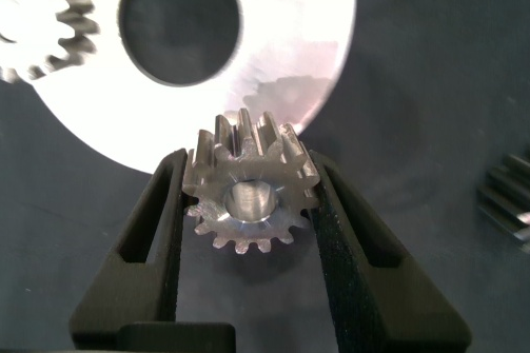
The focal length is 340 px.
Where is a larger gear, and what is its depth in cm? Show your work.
Location: (251, 173)
Edge pixels: (183, 181), (318, 181)
Size in pixels = 318 - 183 = 135 px
Real size: about 4.0 cm
Depth = focal length * real size / size in pixels = 340 * 4.0 / 135 = 10.1 cm
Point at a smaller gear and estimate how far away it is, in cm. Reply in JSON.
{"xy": [23, 25], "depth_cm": 11.4}
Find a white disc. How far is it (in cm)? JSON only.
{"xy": [136, 116], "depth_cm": 15.6}
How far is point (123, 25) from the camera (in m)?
0.143
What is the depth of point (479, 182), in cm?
17.6
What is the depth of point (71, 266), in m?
0.201
